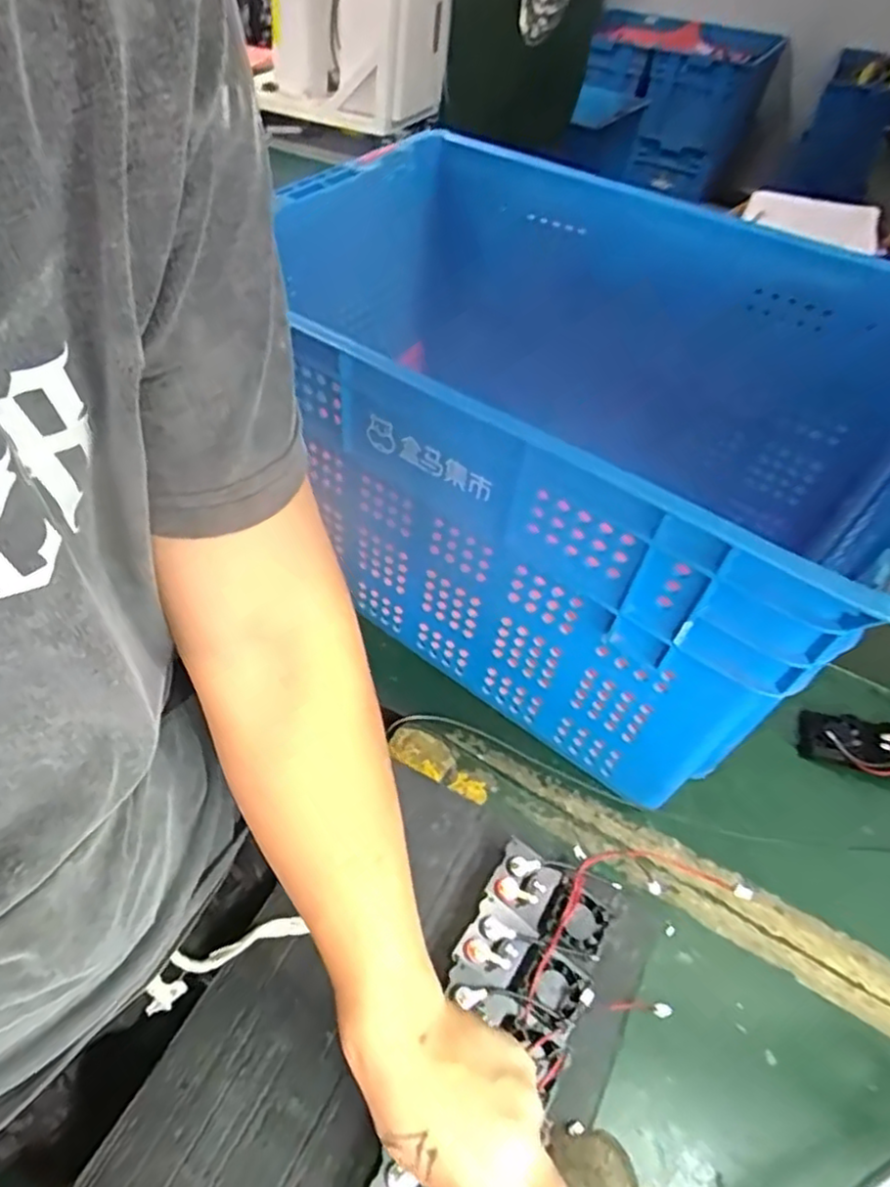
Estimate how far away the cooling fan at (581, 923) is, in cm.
50.7
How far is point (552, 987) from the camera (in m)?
0.476
